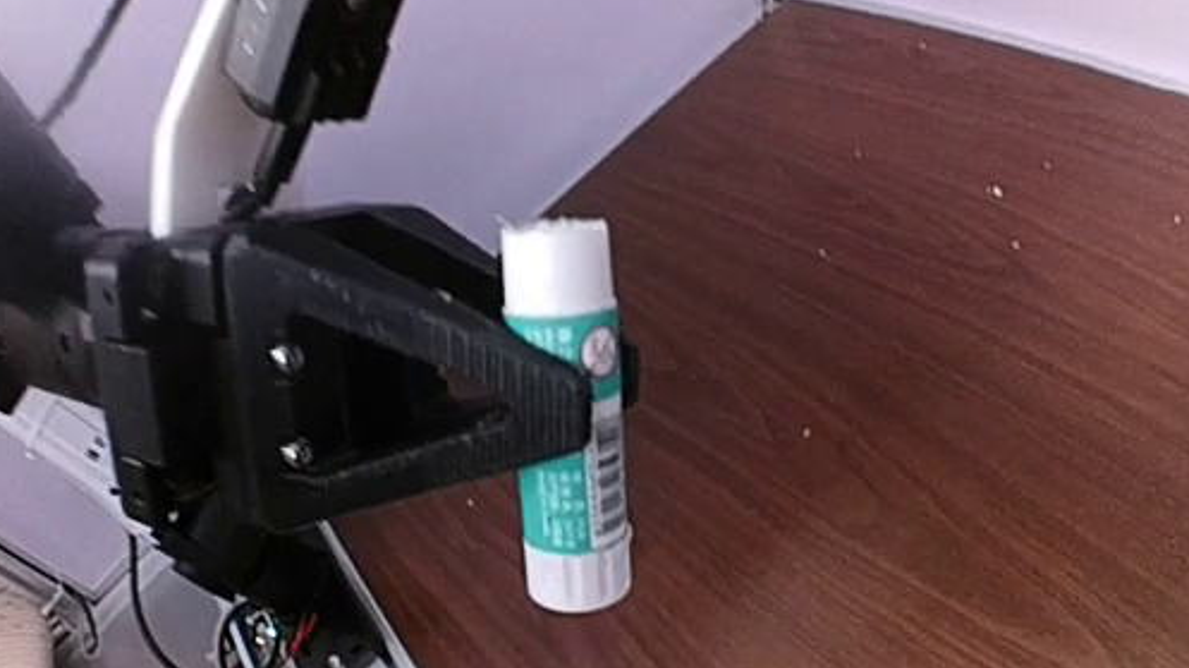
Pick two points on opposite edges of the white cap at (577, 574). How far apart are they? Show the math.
True size ≈ 2.3 cm
Edges: (526, 583), (630, 566)
Size in pixels = √((630 − 526)² + (583 − 566)²) = 105 px
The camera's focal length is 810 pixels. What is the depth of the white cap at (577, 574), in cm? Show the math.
Distance from the camera = focal length × true size / size in pixels = 810 × 2.3 / 105 = 17.7 cm
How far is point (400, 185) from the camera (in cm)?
72.8
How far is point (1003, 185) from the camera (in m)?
0.540
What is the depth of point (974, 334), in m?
0.479
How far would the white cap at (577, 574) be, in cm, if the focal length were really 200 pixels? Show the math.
Distance from the camera = focal length × true size / size in pixels = 200 × 2.3 / 105 = 4.4 cm
